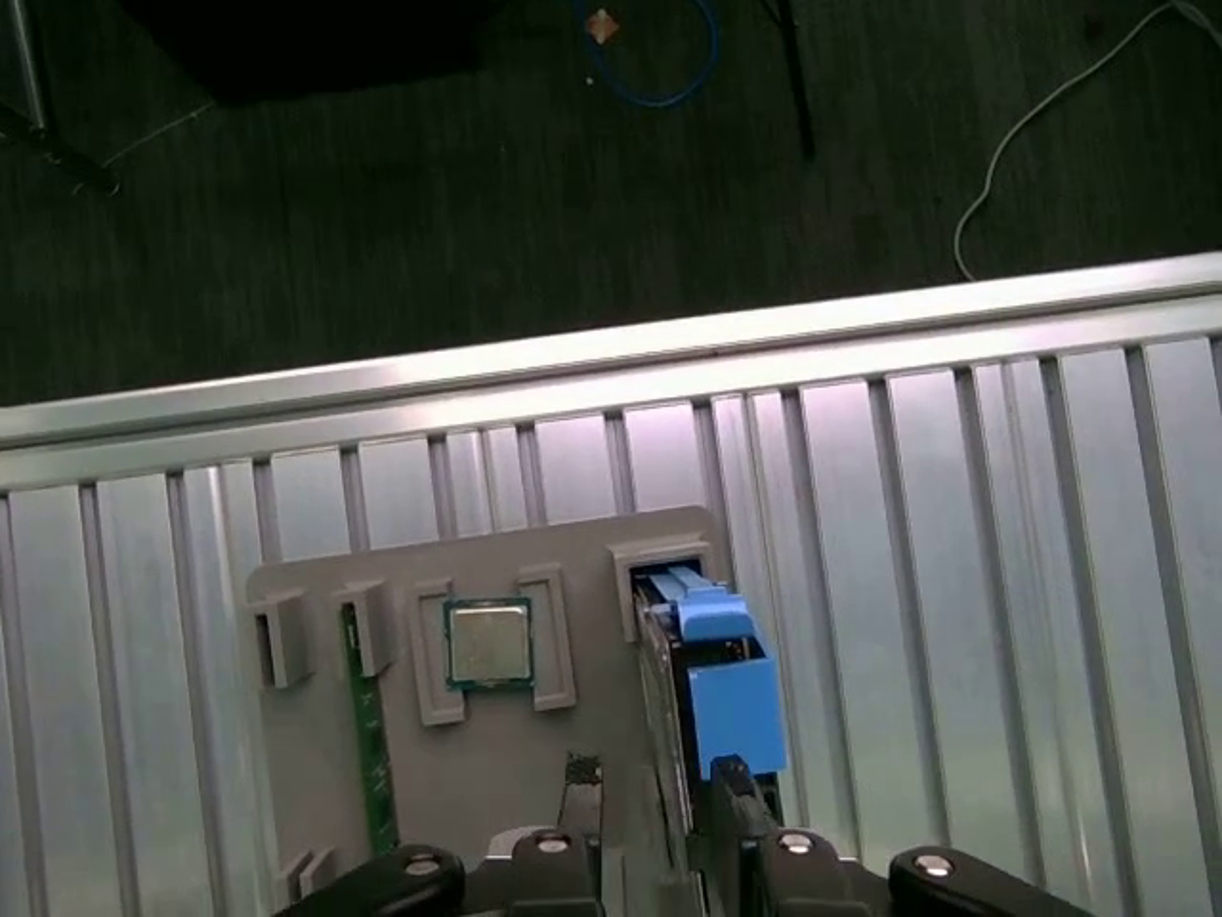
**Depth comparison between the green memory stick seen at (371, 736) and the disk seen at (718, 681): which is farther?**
The green memory stick

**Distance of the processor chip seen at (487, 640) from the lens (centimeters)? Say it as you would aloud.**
Thirty-one centimetres

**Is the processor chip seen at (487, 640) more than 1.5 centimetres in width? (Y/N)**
Y

